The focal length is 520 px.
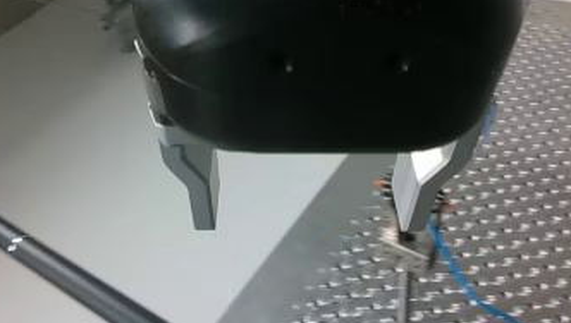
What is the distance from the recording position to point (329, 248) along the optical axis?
458 millimetres

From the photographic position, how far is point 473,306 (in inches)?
15.87

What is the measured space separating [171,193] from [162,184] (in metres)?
0.05

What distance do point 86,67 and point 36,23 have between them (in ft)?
1.80

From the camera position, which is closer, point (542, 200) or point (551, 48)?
point (542, 200)

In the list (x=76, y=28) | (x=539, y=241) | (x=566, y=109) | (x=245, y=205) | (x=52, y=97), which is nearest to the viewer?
(x=539, y=241)

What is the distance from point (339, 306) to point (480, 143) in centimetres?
23.1

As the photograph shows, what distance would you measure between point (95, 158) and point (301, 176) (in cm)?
70.0

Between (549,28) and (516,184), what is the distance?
0.882 ft

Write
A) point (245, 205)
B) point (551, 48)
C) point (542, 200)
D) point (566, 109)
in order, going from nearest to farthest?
point (542, 200) < point (566, 109) < point (551, 48) < point (245, 205)

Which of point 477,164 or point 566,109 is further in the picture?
point 566,109

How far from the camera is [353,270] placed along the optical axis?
439 mm

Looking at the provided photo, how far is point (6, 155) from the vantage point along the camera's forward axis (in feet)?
5.86

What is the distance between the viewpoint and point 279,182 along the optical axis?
1.53m

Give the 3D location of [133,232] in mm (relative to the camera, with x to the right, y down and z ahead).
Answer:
(-436, 204, 1477)

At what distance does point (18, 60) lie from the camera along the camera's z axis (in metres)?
2.23

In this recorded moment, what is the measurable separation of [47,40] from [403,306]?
233.7 cm

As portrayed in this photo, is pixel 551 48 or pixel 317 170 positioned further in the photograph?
pixel 317 170

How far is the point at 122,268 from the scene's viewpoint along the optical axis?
1.39 m

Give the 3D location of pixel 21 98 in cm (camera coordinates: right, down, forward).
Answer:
(-102.5, -24.4, 201.7)

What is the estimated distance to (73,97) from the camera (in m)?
1.97

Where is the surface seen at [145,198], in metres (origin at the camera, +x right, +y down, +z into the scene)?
(-0.424, 0.112, 1.564)

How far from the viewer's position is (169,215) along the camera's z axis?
1505mm
